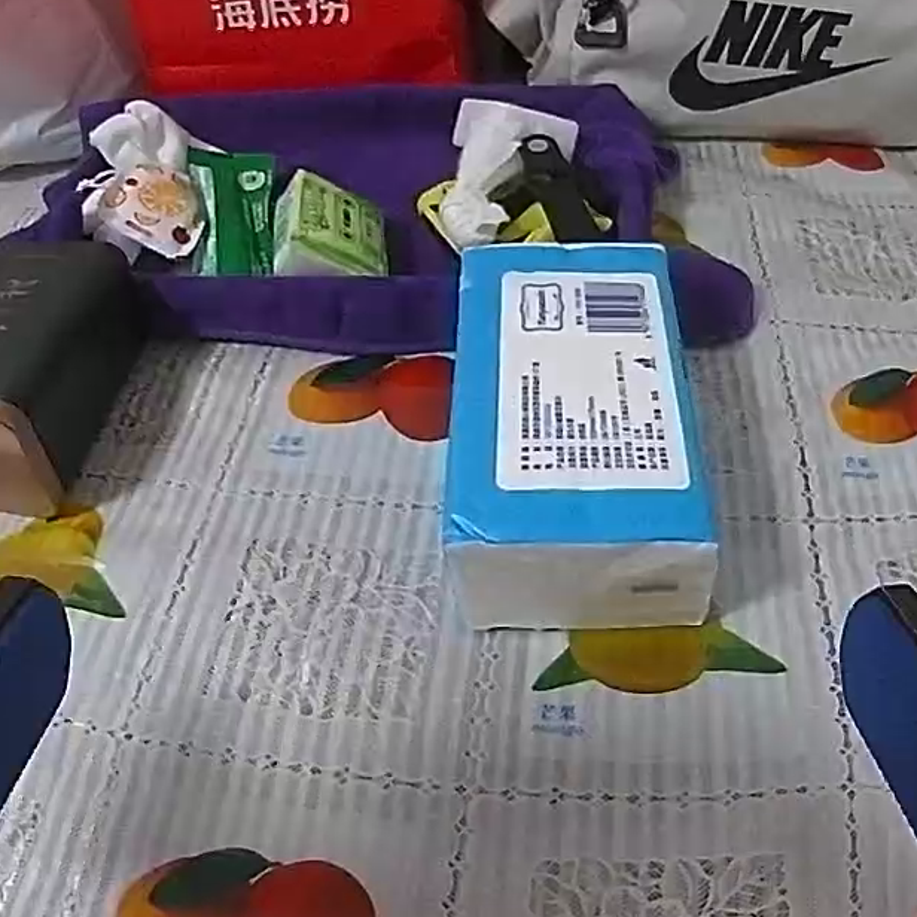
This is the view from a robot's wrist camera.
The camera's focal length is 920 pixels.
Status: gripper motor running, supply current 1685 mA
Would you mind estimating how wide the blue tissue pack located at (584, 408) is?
0.088 metres
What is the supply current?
1685 mA
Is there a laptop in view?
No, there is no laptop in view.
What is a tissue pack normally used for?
wiping hands or faces
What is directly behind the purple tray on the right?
a pale Nike bag
